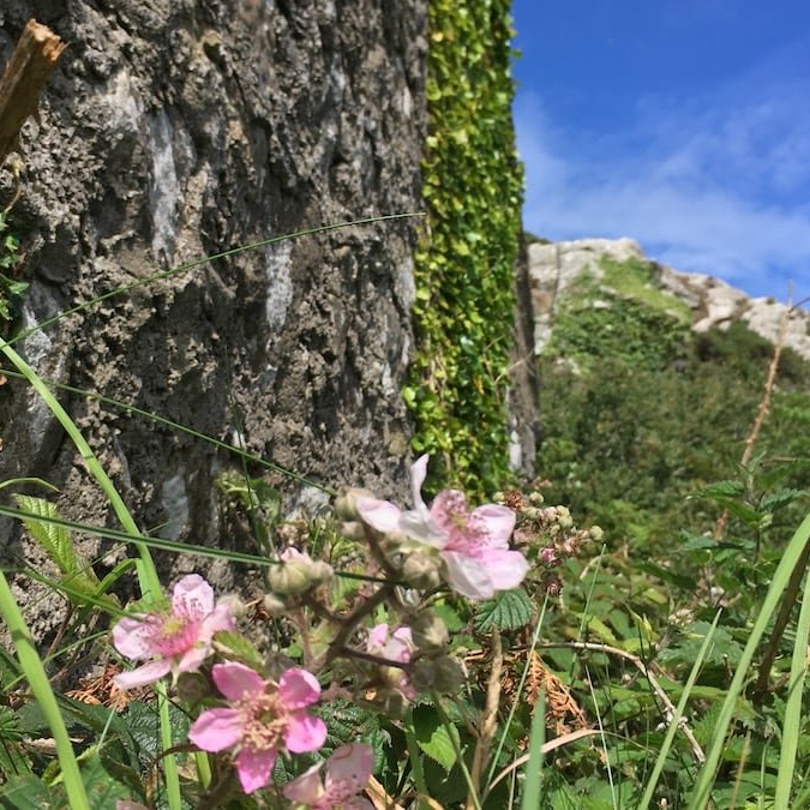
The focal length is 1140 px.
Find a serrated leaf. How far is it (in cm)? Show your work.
Position in the image: (59, 549)
Edges: (24, 495), (91, 603)
Apparent size = √((91 − 24)² + (603 − 495)²) = 127 px
Actual size ≈ 4.0 cm
Distance from the camera = focal length × actual size ÷ apparent size = 1140 × 4.0 ÷ 127 = 35.9 cm
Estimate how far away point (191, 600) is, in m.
0.286
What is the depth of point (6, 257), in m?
0.466
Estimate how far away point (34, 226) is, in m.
0.482
